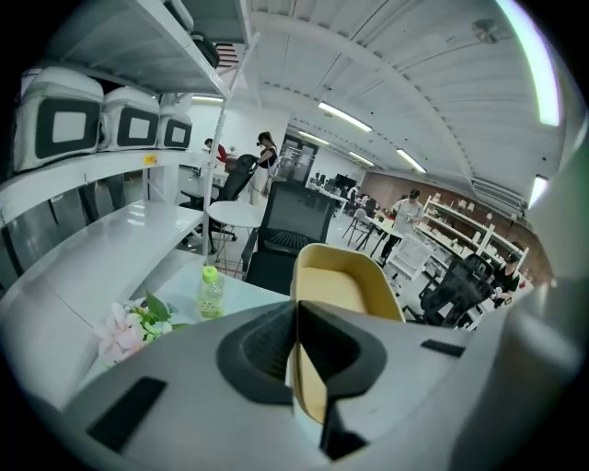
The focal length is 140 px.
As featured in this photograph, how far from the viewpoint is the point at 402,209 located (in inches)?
86.07

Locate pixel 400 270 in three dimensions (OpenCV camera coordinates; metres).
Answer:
(1.483, 0.518, 1.629)

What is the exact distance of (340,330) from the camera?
6.3cm

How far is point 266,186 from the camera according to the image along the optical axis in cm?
249.9

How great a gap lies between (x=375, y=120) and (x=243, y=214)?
3572 mm

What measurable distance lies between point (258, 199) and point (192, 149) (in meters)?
3.22

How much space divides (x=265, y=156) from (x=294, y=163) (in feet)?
10.10

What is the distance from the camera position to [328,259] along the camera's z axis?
0.533 feet

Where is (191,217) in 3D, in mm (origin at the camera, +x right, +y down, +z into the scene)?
(-695, -112, 810)

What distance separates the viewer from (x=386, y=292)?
0.451 feet

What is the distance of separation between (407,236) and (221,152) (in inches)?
165.89

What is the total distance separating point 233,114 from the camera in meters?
3.15

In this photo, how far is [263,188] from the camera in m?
2.44

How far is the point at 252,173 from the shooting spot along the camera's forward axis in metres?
1.39

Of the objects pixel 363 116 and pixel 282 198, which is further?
pixel 363 116

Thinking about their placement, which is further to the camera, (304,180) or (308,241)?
(304,180)

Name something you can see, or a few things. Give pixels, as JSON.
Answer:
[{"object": "flowers", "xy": [129, 326]}]

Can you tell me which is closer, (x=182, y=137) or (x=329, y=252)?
(x=329, y=252)
